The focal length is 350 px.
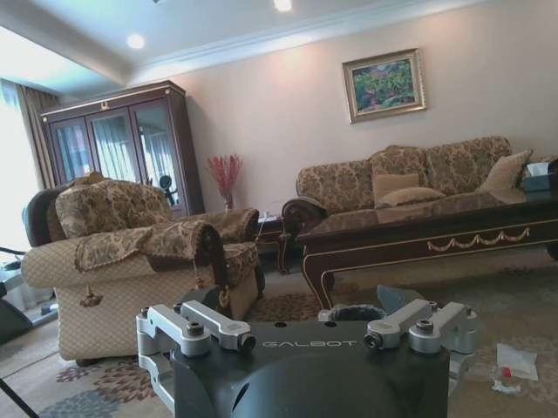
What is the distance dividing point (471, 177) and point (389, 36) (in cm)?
169.2

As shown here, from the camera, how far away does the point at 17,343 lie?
2.355 metres

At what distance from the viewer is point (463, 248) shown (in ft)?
5.312

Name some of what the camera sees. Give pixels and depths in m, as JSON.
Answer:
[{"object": "paper", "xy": [516, 359], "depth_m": 1.214}]

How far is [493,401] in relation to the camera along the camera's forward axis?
41.01 inches

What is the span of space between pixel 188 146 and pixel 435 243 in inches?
115.01

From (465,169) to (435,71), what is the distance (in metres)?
1.103

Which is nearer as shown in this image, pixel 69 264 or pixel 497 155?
pixel 69 264

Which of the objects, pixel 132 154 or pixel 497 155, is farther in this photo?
pixel 132 154

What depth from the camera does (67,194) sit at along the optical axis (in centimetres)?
172.3

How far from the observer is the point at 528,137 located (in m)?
3.451

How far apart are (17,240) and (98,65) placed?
1.962 meters

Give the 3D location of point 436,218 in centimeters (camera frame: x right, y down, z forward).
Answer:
(72.3, 2.1, 159.5)

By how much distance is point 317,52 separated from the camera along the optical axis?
3.695 metres

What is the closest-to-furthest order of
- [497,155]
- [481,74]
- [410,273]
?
[410,273] → [497,155] → [481,74]

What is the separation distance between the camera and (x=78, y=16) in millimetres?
2896

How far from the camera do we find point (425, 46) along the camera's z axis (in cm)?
353.9

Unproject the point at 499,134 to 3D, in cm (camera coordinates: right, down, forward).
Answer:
(223.2, -80.9, 349.2)
